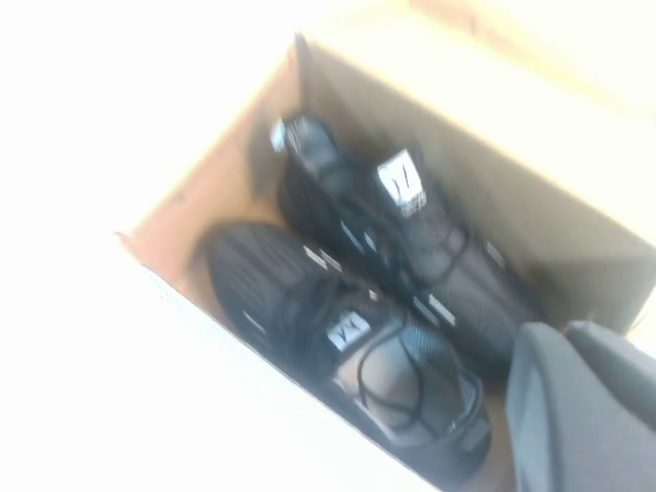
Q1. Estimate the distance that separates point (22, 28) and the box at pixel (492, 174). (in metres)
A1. 0.507 m

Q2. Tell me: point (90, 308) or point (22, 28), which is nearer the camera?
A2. Point (90, 308)

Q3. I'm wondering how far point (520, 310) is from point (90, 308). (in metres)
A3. 0.349 m

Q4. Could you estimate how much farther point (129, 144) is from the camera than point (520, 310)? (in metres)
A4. 0.122 m

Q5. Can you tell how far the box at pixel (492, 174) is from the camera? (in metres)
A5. 0.460 m

